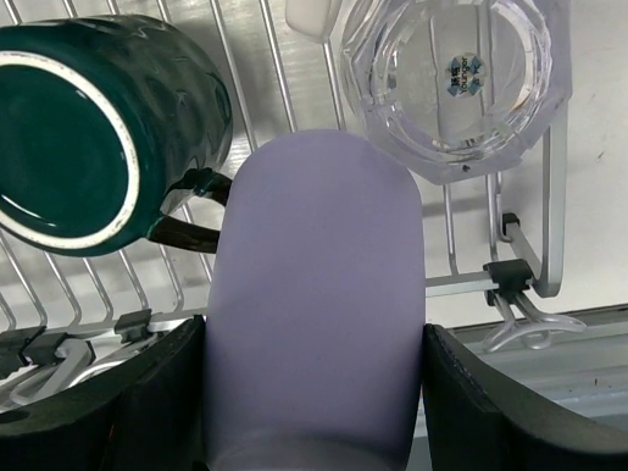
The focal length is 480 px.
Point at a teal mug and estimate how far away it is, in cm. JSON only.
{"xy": [93, 122], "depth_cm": 15.8}
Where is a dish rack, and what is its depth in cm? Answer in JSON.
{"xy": [10, 289], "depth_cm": 35.3}
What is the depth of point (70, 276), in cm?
34.4
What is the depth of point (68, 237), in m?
0.179
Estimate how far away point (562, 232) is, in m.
0.206
